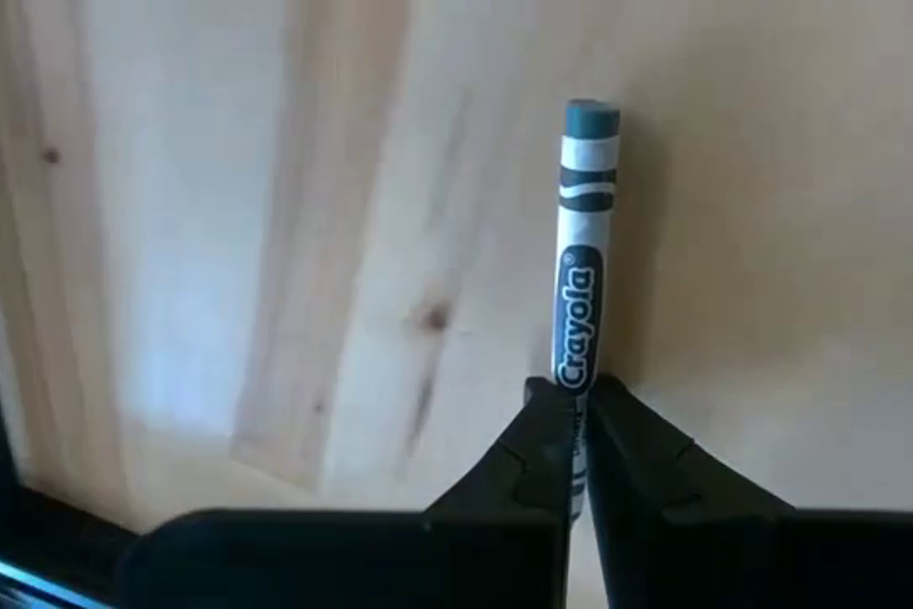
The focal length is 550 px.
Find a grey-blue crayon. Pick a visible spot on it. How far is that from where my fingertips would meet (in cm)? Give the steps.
Where the fingertips would meet: at (580, 405), depth ≈ 11.0 cm
Grey-blue crayon: at (590, 132), depth ≈ 8.1 cm
Ahead = object depth - fingertip depth = 8.1 - 11.0 = -2.9 cm
Right of the fingertips ≈ -0.1 cm
Down from the fingertips ≈ -4.5 cm
Straight-line distance = sqrt(ahead^2 + right^2 + down^2) = sqrt((-2.9)^2 + (-0.1)^2 + (-4.5)^2) = 5.4 cm
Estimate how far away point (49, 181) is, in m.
0.112
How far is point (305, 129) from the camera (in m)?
0.096
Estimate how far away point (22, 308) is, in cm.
13.1
